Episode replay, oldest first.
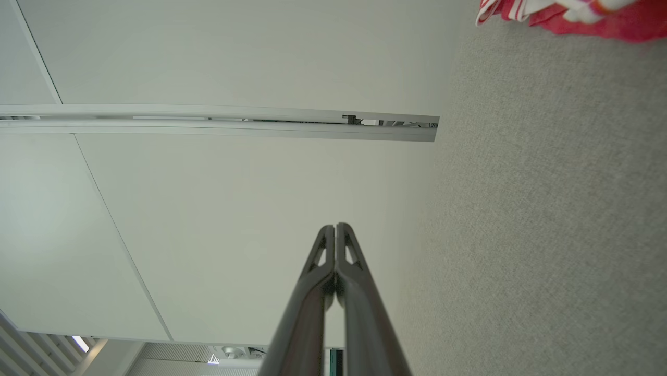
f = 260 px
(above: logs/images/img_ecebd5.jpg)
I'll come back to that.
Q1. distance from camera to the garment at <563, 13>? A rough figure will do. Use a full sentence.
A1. The garment at <563, 13> lies at roughly 15 centimetres from the camera.

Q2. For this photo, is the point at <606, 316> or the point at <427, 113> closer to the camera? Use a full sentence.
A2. Measured from the camera, the closer of the point at <606, 316> and the point at <427, 113> is the point at <606, 316>.

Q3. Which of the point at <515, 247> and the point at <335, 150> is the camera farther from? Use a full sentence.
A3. Of the pair the point at <515, 247> and the point at <335, 150>, the one farther out is the point at <335, 150>.

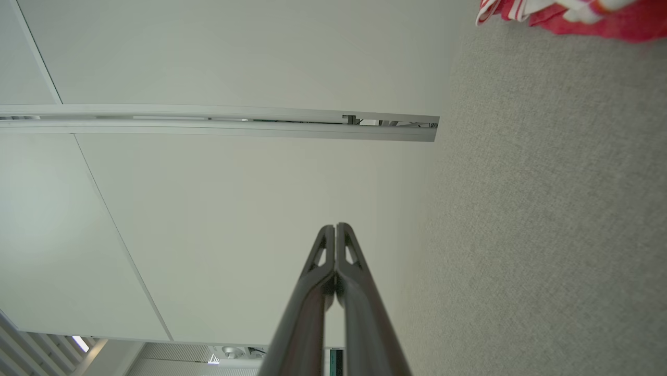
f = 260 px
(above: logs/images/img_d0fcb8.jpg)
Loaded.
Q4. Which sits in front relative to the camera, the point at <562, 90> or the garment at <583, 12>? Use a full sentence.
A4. Of the two, the point at <562, 90> and the garment at <583, 12>, the one nearest the camera is the garment at <583, 12>.

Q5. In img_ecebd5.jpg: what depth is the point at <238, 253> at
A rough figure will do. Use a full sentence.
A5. The distance between the lens and the point at <238, 253> is 90 centimetres.

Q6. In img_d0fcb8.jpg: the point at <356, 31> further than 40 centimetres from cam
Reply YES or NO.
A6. YES

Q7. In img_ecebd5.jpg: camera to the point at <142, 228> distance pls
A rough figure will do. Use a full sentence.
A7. The range from the camera to the point at <142, 228> is 85 centimetres.

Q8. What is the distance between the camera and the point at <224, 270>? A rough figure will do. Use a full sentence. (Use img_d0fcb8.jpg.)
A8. The image puts the point at <224, 270> at a depth of 94 centimetres.

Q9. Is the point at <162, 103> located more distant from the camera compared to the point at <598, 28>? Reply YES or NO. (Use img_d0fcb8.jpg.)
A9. YES

